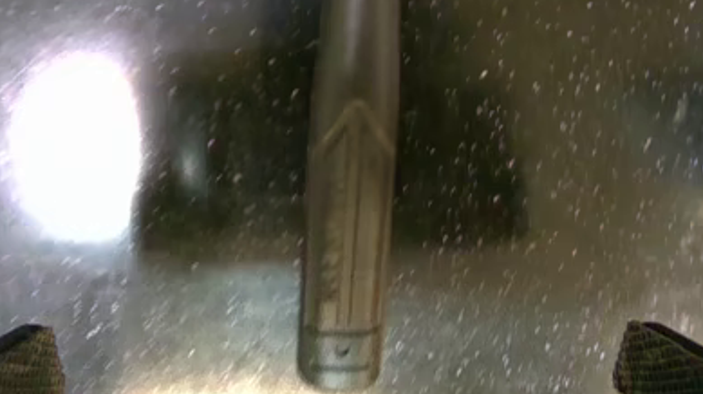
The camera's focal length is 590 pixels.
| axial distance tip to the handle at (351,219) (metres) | 0.017 |
